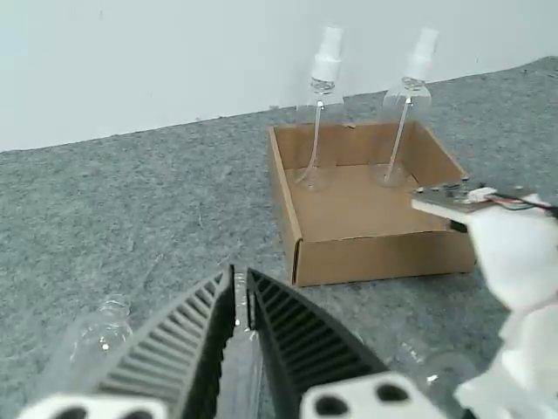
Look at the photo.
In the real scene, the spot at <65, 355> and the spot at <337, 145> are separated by 0.335 meters, point to point.
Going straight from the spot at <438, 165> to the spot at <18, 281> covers 0.433 meters.
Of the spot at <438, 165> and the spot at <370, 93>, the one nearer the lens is the spot at <438, 165>.
